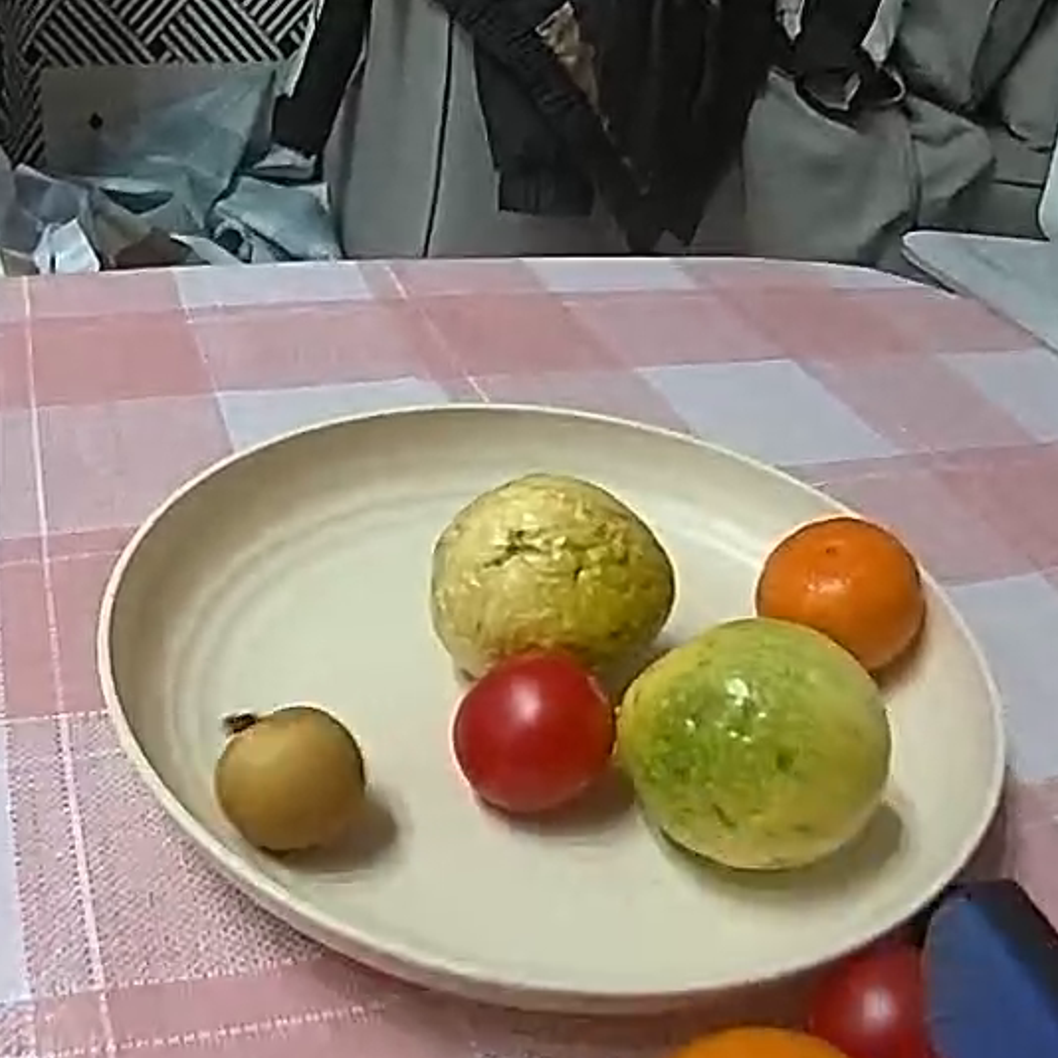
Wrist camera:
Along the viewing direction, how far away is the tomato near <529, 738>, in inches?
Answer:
Around 9.3in
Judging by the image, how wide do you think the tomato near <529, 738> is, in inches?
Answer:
Around 1.3in
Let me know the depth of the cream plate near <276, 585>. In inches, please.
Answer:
Around 11.9in
